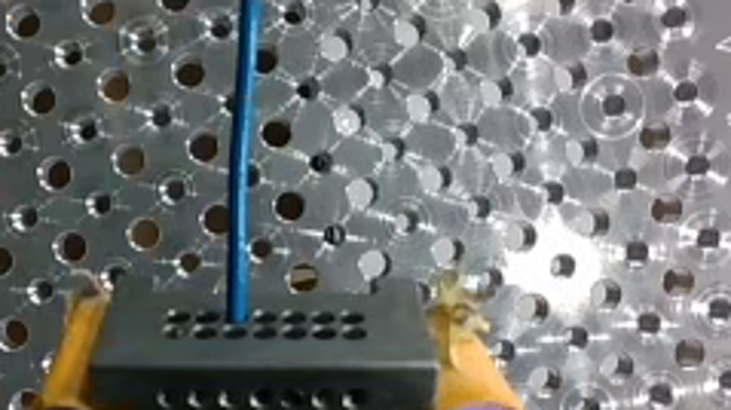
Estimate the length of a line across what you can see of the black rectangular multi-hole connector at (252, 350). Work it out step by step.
True size: about 4.1 cm
Endpoints: (96, 350), (432, 350)
Size in the image = 432 - 96 = 336 px
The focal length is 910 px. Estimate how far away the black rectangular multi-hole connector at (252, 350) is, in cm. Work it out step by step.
Depth = focal length * true size / size in the image = 910 * 4.1 / 336 = 11.1 cm
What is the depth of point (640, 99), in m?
0.25
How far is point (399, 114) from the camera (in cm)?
24.5
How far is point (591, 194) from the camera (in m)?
0.25
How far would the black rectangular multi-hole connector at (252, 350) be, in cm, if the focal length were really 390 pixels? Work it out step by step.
Depth = focal length * true size / size in the image = 390 * 4.1 / 336 = 4.8 cm
